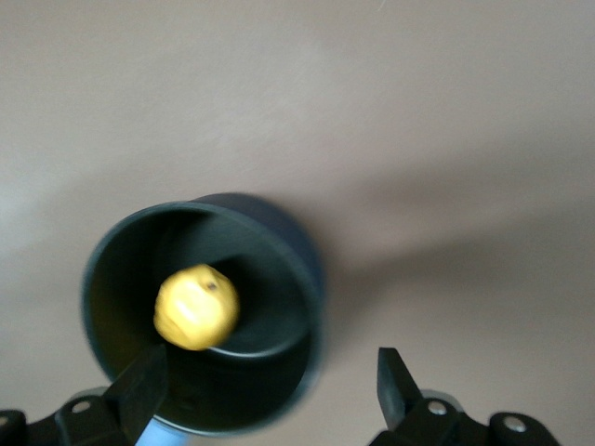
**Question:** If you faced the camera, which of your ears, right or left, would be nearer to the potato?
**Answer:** Right.

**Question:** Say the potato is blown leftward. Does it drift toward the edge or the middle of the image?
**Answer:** The edge.

